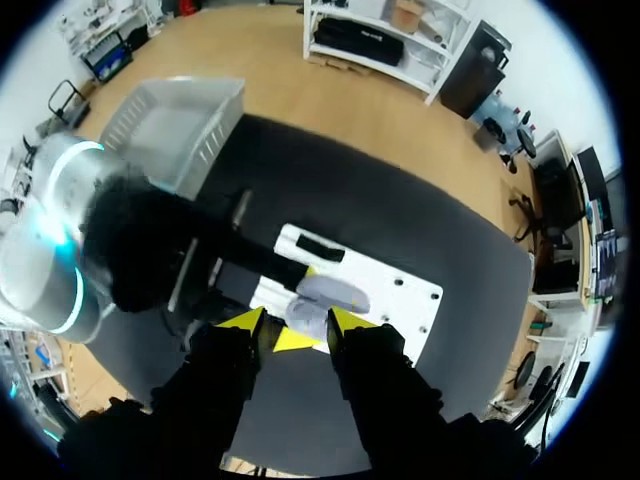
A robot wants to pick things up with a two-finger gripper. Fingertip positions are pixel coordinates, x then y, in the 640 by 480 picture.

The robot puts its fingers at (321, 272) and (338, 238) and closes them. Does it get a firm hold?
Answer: Yes

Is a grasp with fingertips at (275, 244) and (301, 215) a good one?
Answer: No

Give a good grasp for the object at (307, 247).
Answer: [[313, 263], [323, 238]]

